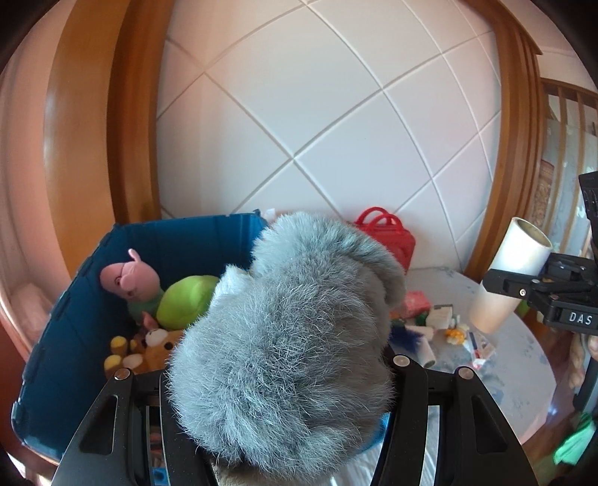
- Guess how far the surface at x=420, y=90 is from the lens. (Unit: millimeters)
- The surface at x=420, y=90 sits about 623 mm away.
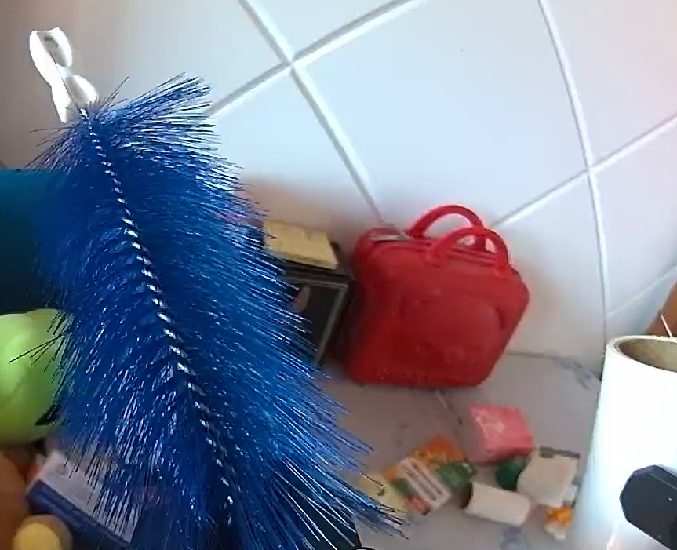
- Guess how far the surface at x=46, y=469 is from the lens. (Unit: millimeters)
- The surface at x=46, y=469 sits about 260 mm away.
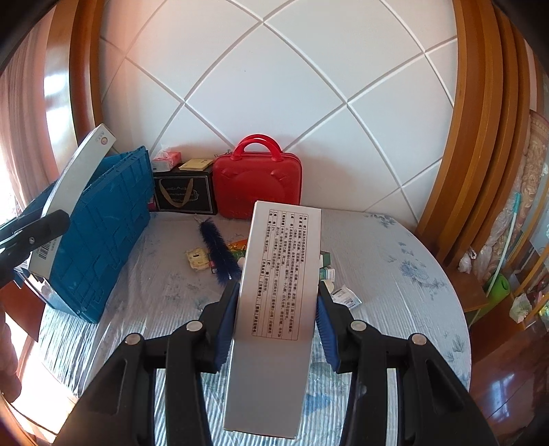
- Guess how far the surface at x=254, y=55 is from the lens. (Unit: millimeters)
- The surface at x=254, y=55 sits about 530 mm away.
